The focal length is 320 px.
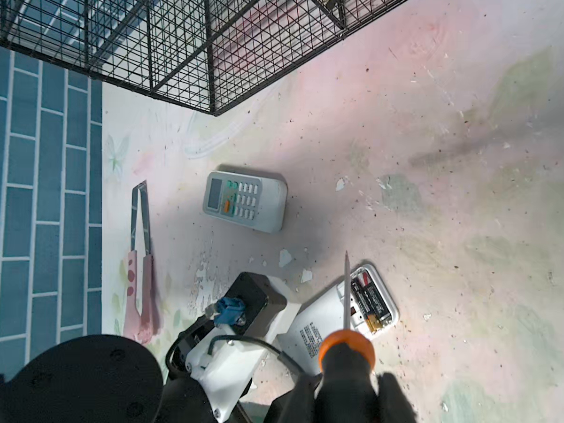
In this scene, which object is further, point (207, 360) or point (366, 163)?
point (366, 163)

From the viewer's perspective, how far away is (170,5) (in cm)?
55.6

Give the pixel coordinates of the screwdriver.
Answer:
(345,348)

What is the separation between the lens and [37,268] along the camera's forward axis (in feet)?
2.235

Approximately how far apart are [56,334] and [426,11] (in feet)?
2.540

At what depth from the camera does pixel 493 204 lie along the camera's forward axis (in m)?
0.209

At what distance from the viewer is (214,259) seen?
442 mm

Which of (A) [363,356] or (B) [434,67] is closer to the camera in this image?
(A) [363,356]

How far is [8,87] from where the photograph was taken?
0.710 m

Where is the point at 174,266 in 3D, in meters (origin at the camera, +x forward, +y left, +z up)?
(0.510, 0.151, -0.076)

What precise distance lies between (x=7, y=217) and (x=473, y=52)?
77.5 cm

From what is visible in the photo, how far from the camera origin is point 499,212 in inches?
8.08

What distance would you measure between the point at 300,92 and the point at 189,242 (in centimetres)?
25.9

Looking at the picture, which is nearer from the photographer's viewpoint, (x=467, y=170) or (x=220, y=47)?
(x=467, y=170)

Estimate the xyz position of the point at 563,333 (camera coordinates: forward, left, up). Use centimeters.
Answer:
(17.4, -18.2, -7.4)

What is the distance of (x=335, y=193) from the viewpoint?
1.019 feet

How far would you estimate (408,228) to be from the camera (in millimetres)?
254

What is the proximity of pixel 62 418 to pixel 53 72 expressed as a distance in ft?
2.689
